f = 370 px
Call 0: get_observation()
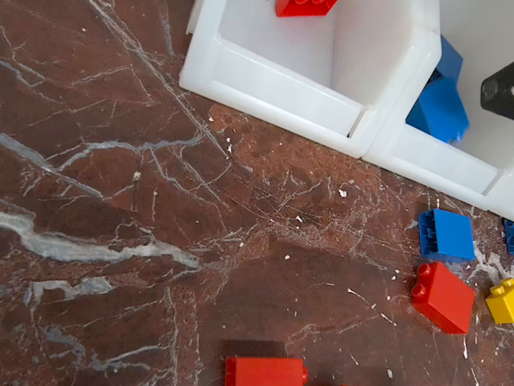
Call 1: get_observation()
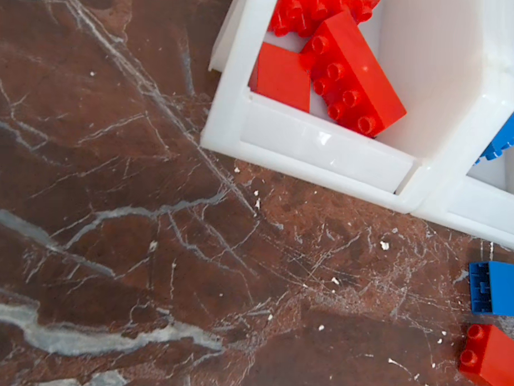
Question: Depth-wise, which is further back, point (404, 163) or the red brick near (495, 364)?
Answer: red brick near (495, 364)

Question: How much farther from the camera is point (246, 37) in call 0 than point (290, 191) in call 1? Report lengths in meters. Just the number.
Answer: 0.050

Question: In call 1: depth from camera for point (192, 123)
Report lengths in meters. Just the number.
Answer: 0.202

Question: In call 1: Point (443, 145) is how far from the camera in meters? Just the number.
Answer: 0.186

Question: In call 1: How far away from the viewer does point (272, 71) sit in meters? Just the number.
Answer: 0.207

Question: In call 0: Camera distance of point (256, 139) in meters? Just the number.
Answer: 0.245

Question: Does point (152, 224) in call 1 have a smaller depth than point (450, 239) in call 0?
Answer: Yes.

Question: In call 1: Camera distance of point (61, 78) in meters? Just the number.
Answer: 0.182

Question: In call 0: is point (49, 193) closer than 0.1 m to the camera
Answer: No.

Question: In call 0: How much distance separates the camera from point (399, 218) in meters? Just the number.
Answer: 0.279

